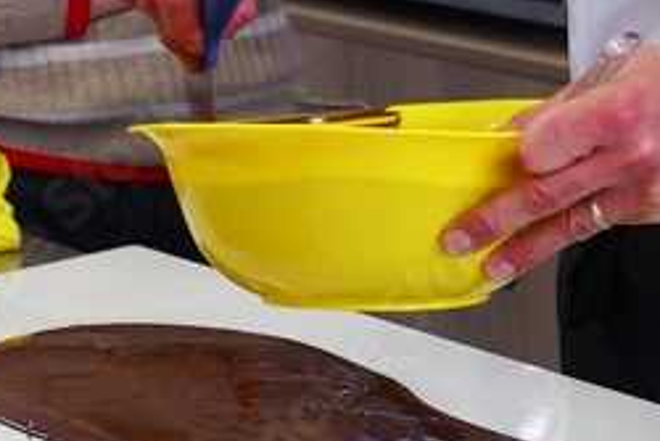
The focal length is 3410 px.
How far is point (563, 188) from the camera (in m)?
1.664
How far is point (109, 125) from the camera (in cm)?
240.1
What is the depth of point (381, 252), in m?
1.699
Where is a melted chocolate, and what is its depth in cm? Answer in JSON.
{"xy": [281, 431], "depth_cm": 187.0}
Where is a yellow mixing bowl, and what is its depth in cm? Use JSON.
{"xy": [344, 204], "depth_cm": 168.7}
